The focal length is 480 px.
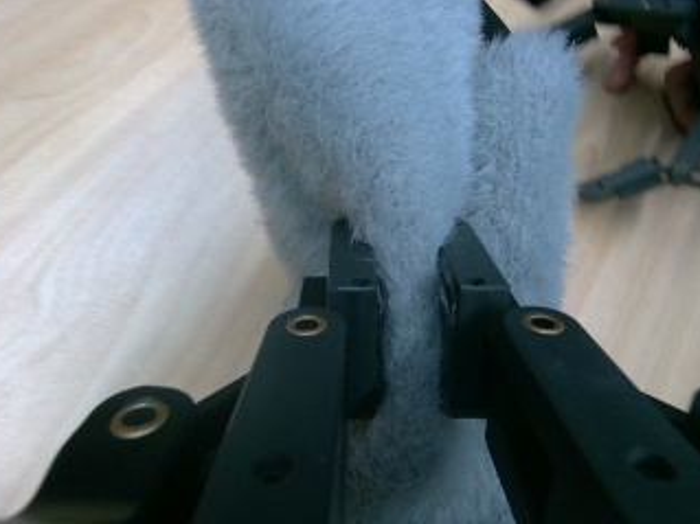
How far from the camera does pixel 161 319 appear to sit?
0.652ft

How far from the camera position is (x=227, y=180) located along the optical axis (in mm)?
227

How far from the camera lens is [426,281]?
0.097 metres

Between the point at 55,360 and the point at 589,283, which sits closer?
the point at 55,360

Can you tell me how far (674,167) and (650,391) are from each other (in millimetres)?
112

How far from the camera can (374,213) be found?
99 millimetres

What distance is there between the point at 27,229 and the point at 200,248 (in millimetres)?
70

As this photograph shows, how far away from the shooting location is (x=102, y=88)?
0.231 meters

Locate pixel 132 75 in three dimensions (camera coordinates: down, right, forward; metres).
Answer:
(-0.092, -0.107, 0.236)

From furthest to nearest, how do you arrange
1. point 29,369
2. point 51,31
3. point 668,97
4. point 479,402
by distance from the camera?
point 668,97 > point 51,31 > point 29,369 > point 479,402

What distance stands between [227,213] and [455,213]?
5.47 inches

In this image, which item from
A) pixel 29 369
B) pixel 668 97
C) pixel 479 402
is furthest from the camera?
pixel 668 97

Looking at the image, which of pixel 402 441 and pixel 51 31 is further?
pixel 51 31

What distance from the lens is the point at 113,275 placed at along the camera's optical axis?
201 millimetres

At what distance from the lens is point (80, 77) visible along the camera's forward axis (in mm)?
230

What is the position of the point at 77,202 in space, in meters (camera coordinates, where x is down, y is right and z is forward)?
(-0.026, -0.118, 0.209)

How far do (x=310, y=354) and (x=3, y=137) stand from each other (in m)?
0.217

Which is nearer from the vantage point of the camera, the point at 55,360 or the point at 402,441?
the point at 402,441

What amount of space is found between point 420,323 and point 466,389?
0.016 meters

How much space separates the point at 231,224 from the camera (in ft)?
0.720

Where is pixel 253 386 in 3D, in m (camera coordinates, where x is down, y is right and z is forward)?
(0.016, -0.013, 0.063)

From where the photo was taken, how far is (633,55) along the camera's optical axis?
280 millimetres

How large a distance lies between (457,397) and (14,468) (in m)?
0.171
